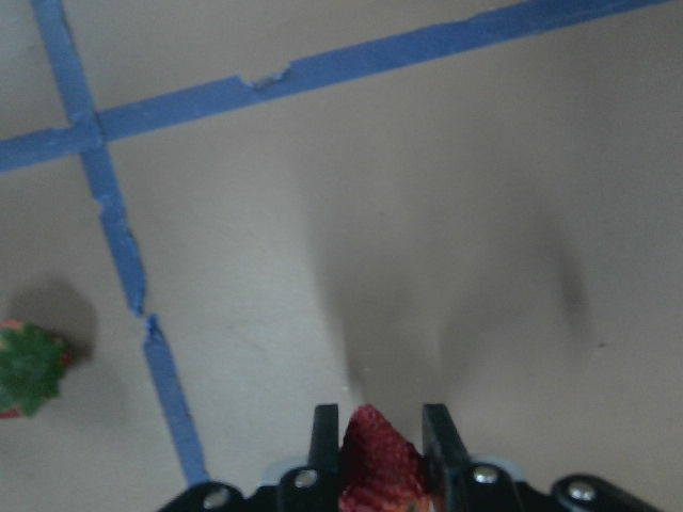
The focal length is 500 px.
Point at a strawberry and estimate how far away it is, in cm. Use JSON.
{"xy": [34, 357], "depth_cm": 18.9}
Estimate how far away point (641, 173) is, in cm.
16.6
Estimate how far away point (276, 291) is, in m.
0.18
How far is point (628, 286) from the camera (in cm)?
17.3
